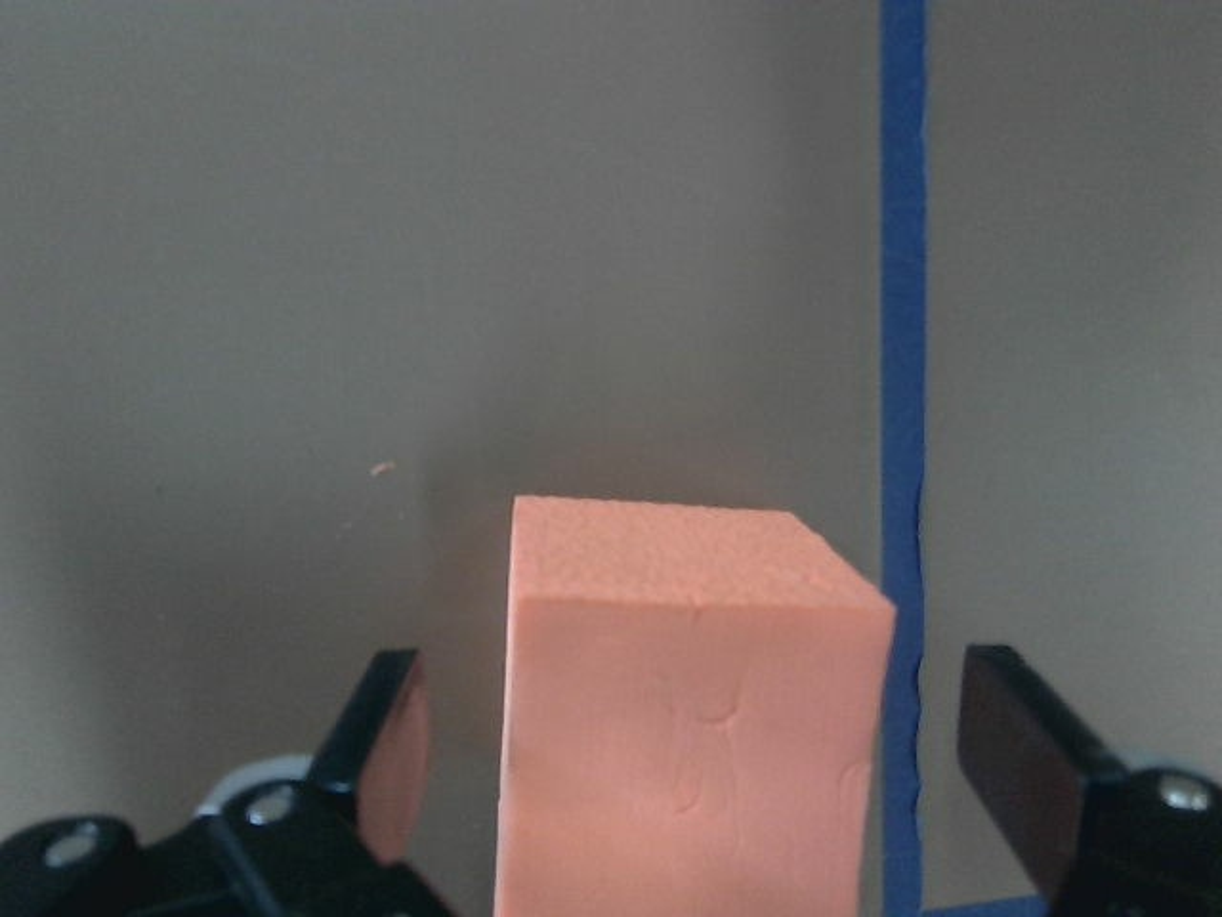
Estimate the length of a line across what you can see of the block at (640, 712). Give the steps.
Actual size ≈ 5.7 cm
Edges: (506, 706), (878, 723)
Size in the image = √((878 - 506)² + (723 - 706)²) = 372 px
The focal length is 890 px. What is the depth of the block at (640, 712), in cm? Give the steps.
Depth = focal length × actual size / size in the image = 890 × 5.7 / 372 = 13.6 cm
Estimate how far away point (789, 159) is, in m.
0.183
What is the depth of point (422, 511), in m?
0.188
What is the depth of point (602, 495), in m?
0.192
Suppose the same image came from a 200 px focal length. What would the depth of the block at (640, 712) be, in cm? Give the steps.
Depth = focal length × actual size / size in the image = 200 × 5.7 / 372 = 3.1 cm
